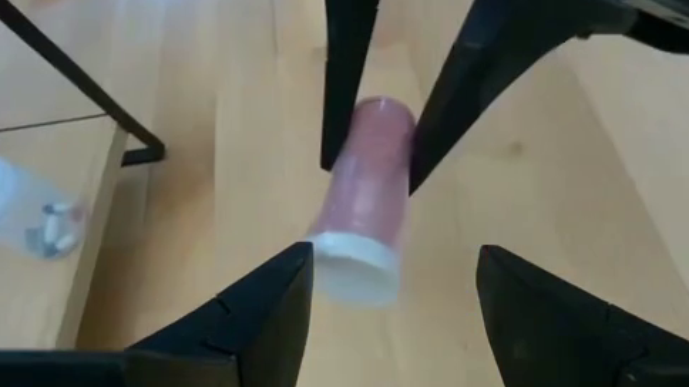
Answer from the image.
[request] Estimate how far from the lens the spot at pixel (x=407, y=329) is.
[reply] Roughly 0.229 m from the viewpoint.
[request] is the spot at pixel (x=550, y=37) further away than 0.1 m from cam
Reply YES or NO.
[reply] YES
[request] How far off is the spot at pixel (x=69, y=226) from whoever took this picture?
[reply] Somewhere near 0.238 m.
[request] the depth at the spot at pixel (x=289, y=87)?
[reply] It's roughly 0.320 m from the lens.
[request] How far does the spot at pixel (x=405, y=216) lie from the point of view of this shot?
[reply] The spot at pixel (x=405, y=216) sits about 0.130 m away.
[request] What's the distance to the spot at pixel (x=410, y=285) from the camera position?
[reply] The camera is 0.239 m from the spot at pixel (x=410, y=285).
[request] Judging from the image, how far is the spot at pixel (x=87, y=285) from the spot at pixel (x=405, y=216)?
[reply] Estimated: 0.187 m.
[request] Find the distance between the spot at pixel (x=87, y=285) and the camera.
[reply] I'd estimate 0.237 m.
